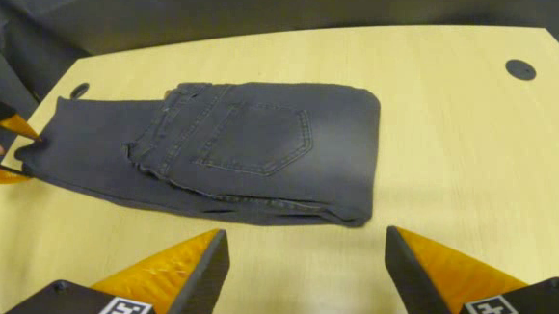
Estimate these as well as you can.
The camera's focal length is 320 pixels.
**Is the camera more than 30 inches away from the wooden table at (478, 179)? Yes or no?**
No.

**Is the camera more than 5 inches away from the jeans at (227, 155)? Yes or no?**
Yes.

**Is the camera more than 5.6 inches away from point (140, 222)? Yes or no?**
Yes.

